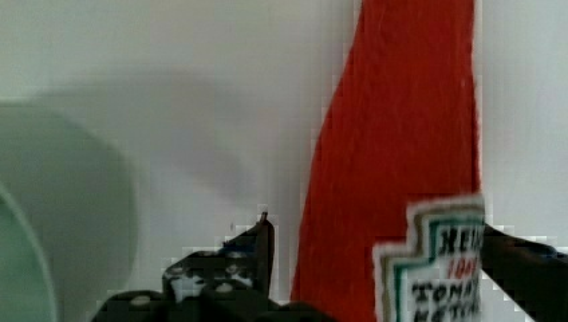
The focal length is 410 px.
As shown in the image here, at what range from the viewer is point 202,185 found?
18.9 cm

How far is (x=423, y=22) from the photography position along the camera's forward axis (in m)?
0.175

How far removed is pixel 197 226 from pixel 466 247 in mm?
114

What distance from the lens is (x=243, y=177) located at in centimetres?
18.8

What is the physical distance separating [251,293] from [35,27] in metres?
0.158

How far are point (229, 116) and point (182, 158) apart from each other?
2.9cm

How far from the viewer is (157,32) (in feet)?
0.597

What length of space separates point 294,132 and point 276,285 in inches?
2.88

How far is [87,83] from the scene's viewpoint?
0.602ft

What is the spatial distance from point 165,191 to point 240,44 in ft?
0.244

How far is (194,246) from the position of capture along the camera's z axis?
19.0 centimetres

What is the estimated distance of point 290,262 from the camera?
0.195 meters

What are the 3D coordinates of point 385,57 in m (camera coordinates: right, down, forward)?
(0.040, -0.042, 0.176)

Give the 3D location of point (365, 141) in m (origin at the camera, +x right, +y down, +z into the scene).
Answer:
(0.032, -0.006, 0.176)

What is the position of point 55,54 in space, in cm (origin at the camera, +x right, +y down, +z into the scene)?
(-10.3, -4.5, 18.2)

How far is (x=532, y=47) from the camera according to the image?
0.183 meters

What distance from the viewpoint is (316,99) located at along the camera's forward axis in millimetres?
187

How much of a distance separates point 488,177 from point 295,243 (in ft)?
0.299
